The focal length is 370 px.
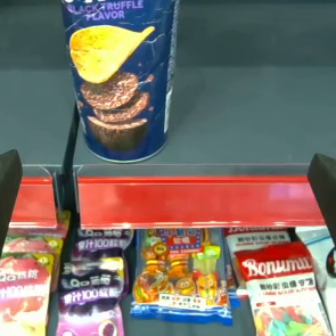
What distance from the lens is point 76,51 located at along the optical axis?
223mm

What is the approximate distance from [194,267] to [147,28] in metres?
0.493

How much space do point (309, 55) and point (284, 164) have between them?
17.8 centimetres

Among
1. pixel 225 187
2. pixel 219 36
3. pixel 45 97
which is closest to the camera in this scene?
pixel 225 187

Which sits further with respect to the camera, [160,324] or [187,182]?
[160,324]

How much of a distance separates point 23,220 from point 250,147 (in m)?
0.184

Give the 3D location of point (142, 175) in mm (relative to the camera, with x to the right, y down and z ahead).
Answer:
(-19, 6, 273)

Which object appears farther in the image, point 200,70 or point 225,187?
point 200,70

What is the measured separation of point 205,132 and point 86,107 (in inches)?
4.00

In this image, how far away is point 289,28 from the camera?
0.442 m

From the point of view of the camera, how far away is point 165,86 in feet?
0.822

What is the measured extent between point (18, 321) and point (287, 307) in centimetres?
43.8

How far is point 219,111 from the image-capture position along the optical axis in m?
0.328

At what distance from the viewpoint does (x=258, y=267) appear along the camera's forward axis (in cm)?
63.8

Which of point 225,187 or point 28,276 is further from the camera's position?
point 28,276

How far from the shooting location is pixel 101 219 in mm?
275

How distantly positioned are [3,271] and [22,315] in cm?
8.0

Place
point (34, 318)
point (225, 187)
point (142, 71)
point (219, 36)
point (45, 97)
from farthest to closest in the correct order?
point (34, 318), point (219, 36), point (45, 97), point (225, 187), point (142, 71)

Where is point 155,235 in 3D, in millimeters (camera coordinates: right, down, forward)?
(-24, 122, 670)

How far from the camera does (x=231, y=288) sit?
631 millimetres

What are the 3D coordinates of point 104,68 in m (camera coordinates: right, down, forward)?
(-0.039, -0.060, 0.225)

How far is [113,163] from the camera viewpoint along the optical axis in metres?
0.273

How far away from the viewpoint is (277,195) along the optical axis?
27.7 cm
